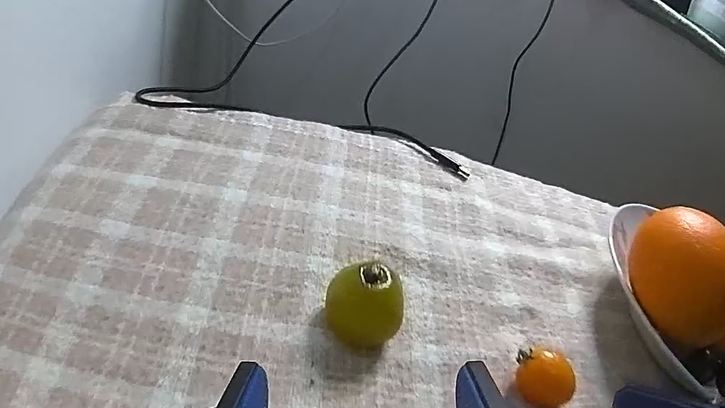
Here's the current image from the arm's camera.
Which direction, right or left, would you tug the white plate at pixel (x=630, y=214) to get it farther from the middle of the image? right
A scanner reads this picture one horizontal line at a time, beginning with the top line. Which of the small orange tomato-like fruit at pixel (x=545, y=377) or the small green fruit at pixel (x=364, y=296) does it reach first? the small green fruit
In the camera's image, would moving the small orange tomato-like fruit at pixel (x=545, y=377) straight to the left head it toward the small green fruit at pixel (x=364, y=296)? yes
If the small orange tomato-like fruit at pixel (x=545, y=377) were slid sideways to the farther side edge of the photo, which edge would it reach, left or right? left
